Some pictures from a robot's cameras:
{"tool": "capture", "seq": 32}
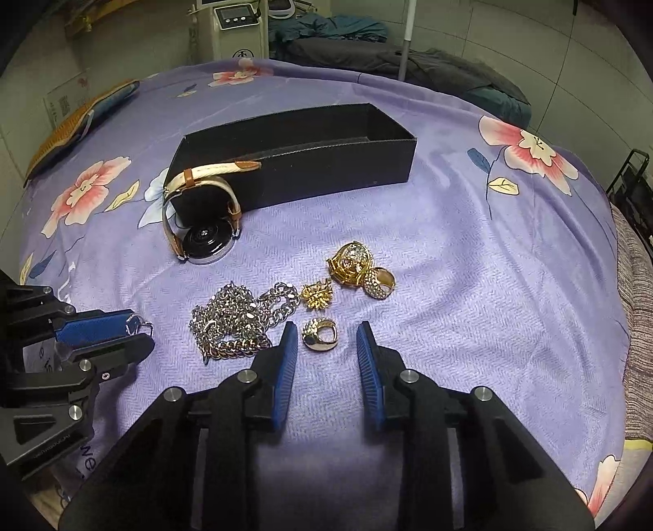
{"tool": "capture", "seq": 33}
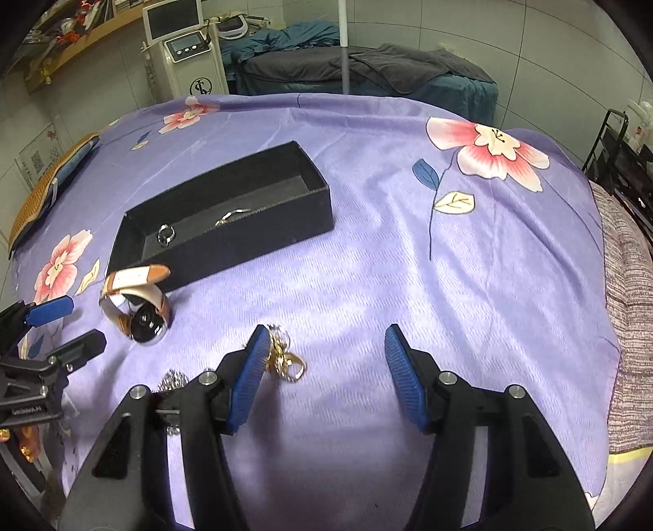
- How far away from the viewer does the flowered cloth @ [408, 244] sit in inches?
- It's roughly 6.4 in from the lens.
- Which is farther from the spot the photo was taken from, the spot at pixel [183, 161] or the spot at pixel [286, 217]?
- The spot at pixel [183, 161], it's more distant.
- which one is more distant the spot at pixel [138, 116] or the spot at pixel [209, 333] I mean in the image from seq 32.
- The spot at pixel [138, 116], I'd say.
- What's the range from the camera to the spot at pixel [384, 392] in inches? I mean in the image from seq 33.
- I'd estimate 4.6 in.
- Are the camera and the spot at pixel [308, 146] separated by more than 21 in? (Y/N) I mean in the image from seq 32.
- N
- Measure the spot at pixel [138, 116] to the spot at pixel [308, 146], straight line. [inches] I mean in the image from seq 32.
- The distance is about 17.4 in.
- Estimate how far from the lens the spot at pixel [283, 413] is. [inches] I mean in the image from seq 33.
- Approximately 4.7 in.
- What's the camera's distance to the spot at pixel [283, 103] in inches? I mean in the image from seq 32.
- It's 12.9 in away.
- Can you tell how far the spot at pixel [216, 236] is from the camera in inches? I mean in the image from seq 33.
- 6.5 in.
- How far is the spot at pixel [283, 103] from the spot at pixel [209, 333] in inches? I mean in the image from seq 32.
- It's about 13.8 in.
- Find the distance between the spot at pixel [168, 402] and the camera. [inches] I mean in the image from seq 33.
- I'd say 2.5 in.
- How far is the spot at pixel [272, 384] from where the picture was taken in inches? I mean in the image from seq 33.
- Roughly 5.2 in.
